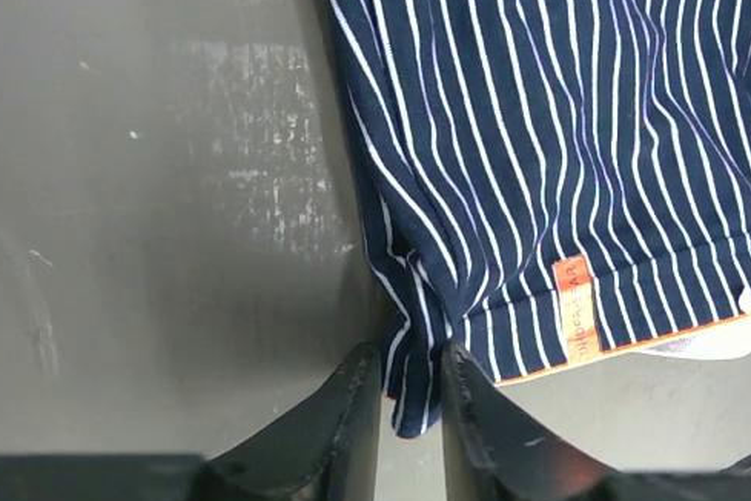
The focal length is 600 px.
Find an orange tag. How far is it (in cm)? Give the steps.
Position in the image: (570, 311)
Edges: (569, 258), (584, 362)
Size in pixels = sqrt((584 - 569)**2 + (362 - 258)**2) = 105 px
Real size ~ 2.8 cm
Depth = focal length * real size / size in pixels = 600 * 2.8 / 105 = 16.0 cm
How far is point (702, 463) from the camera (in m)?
0.282
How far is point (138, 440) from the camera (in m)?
0.125
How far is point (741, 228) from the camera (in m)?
0.170
